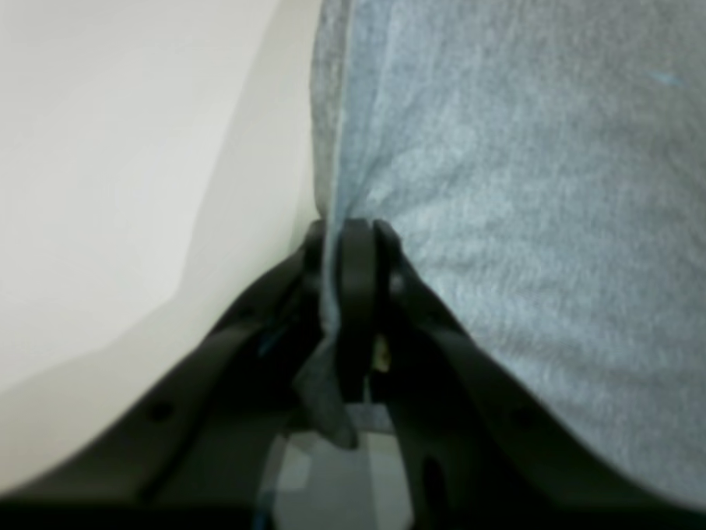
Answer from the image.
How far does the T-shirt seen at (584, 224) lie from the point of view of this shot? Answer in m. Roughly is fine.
I'd say 0.16m.

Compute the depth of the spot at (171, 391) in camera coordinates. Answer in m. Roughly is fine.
Approximately 0.07m.

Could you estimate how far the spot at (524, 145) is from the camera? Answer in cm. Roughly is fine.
Depth: 15cm.

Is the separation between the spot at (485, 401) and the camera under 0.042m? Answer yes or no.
No.

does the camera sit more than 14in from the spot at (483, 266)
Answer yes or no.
No.

